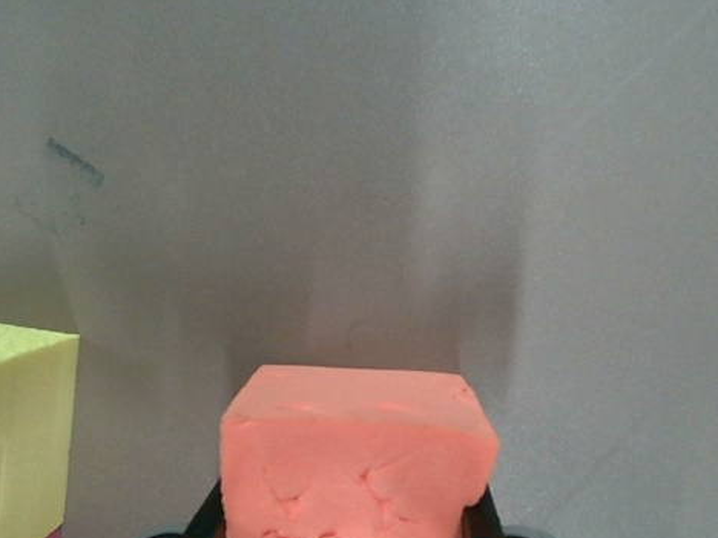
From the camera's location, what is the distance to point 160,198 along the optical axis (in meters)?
0.184

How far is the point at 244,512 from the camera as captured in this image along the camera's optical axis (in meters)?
0.120

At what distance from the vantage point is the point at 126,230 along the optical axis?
0.185 metres

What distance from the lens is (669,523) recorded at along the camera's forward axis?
181 mm

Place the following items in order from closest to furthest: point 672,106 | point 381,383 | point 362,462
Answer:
1. point 362,462
2. point 381,383
3. point 672,106

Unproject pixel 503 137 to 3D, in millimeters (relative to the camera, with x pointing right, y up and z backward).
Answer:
(43, 39, -177)

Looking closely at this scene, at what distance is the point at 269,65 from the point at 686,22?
0.406 ft

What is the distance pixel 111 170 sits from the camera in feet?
0.605

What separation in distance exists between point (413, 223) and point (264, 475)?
0.090 m

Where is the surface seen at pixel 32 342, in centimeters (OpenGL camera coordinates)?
(-9.3, -2.1, -17.2)

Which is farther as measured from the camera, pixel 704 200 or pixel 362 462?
pixel 704 200

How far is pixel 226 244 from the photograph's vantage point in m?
0.184

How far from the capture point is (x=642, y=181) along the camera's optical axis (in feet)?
0.576

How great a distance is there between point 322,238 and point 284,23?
64 mm

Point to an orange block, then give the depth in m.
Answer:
(350, 515), 0.121 m

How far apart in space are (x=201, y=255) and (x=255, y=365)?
1.48 inches

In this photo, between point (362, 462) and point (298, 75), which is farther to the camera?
point (298, 75)

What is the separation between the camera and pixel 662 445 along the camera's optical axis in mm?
179
